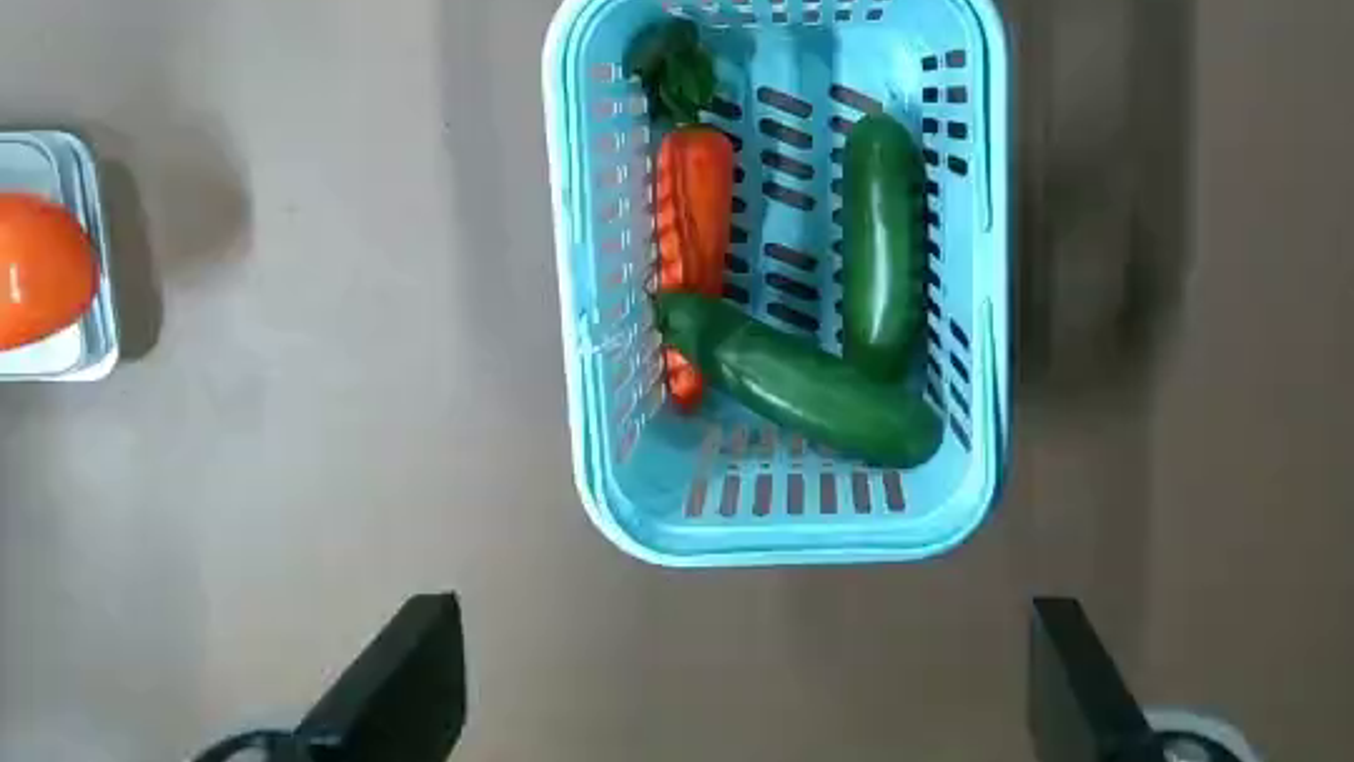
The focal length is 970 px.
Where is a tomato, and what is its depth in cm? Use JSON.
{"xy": [46, 251], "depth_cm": 49.6}
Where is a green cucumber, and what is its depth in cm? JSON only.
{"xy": [771, 369], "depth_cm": 51.3}
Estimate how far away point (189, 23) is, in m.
0.556
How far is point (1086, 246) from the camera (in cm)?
57.9
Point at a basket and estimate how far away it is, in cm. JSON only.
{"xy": [821, 36], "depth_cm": 55.6}
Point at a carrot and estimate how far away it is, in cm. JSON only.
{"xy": [693, 176], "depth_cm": 53.2}
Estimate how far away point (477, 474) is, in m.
0.605
